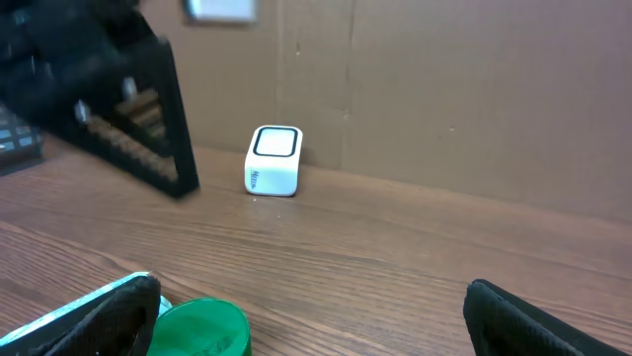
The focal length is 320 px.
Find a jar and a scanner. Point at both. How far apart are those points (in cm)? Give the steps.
Jar: at (202, 327), depth ≈ 20.5 cm
Scanner: at (274, 161), depth ≈ 52.7 cm
Offset in the image plane ≈ 12.2 cm
Depth offset = 52.7 − 20.5 = 32.2 cm
Total distance = √(offset in the image plane² + depth offset²) = √(12.2² + 32.2²) = 34.4 cm
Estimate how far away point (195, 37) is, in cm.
66.8
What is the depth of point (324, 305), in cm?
33.3
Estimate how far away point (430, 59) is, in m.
0.528
